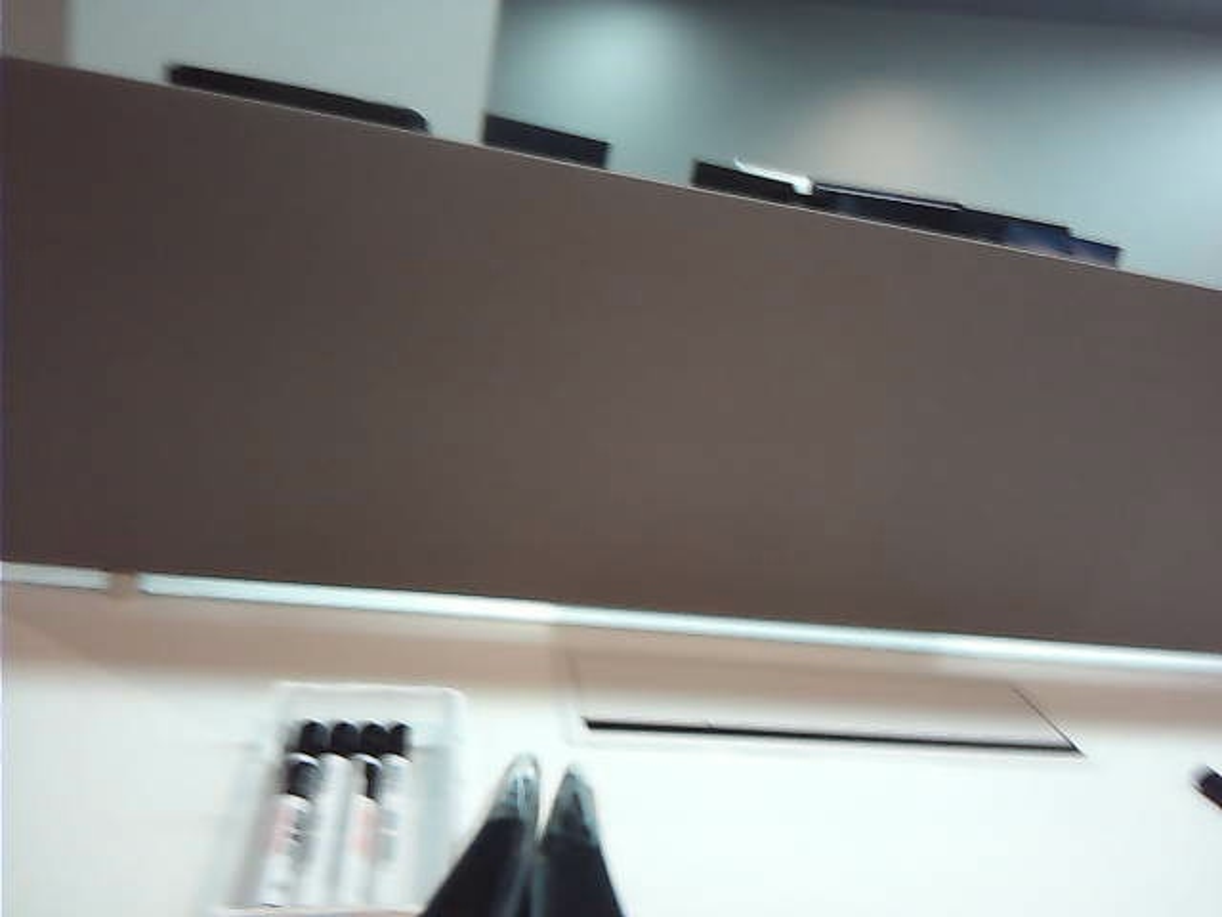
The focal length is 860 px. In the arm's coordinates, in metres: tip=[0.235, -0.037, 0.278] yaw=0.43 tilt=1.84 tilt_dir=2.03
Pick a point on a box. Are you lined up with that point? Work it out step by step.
Box: at (436, 805)
Going straight down, the gripper lands: below the image
Gap right in the image ≈ -0.054 m
Gap up in the image ≈ 0.310 m
Image right, in the arm's axes = (cos(yaw), sin(yaw)) = (cos(0.43), sin(0.43)) = (0.909, 0.417)
Image up, in the arm's axes = (-sin(yaw), cos(yaw)) = (-0.417, 0.909)
Move = gap right × image right + gap up × image up = -0.054 × (0.909, 0.417) + 0.310 × (-0.417, 0.909) = (-0.178, 0.259) m
New position = tip + move = (0.235, -0.037) + (-0.178, 0.259) = (0.057, 0.222) m
Distance to move = √((-0.178)² + 0.259²) = 0.314 m
Lined up (within 0.02 m)? 0.314 ≥ 0.02, so no
